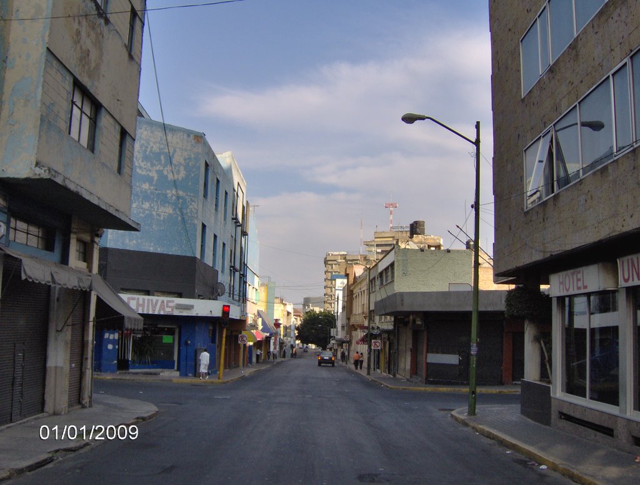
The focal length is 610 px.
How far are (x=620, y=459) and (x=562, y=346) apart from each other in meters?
4.50

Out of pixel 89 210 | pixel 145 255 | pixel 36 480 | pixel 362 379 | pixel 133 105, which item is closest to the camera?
pixel 36 480

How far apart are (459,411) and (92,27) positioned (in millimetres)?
14429

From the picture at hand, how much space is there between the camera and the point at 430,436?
44.0ft

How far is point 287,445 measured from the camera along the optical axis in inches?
445

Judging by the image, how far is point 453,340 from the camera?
3369cm

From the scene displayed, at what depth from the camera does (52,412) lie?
14234mm

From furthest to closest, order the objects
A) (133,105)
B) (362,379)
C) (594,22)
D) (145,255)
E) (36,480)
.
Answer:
(362,379) → (145,255) → (133,105) → (594,22) → (36,480)

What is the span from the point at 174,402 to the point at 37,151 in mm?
10277

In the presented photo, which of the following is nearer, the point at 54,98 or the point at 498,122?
the point at 54,98

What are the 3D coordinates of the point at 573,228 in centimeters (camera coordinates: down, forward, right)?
(-29, 1253, 525)

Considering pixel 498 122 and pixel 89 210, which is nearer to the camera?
pixel 89 210

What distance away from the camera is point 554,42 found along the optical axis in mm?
13789

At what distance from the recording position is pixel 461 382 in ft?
109

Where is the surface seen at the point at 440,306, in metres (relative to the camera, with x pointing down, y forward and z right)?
(3.44, 32.53, 6.50)

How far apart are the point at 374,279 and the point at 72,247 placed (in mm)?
41314

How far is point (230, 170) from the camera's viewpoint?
43.8 metres

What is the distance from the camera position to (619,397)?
38.4 ft

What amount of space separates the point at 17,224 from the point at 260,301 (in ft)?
215

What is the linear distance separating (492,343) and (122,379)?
19280 mm

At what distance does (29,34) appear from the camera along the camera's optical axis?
1163 centimetres

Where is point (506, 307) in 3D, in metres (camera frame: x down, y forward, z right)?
(1.85, 17.31, 5.34)

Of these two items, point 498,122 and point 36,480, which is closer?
point 36,480
